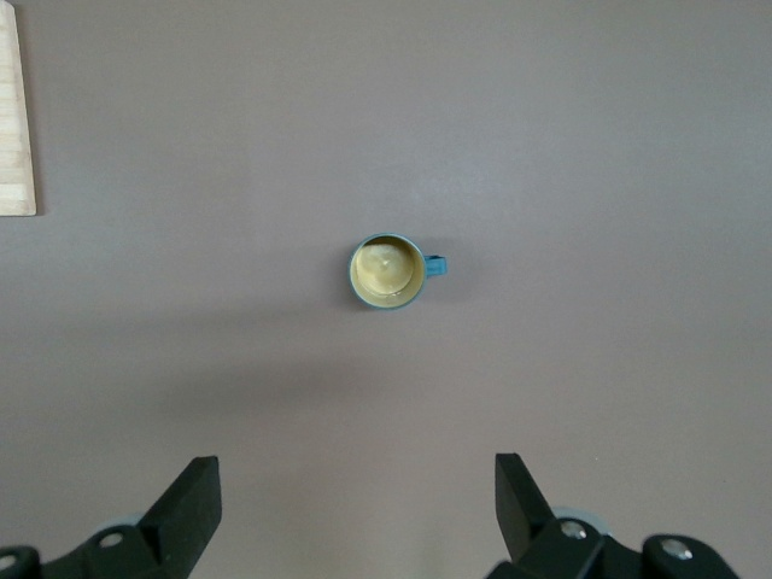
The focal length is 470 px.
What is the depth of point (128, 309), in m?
0.58
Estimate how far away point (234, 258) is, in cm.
57.9
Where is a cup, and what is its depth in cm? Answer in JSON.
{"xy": [390, 270], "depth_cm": 56.9}
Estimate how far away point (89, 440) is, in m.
0.60
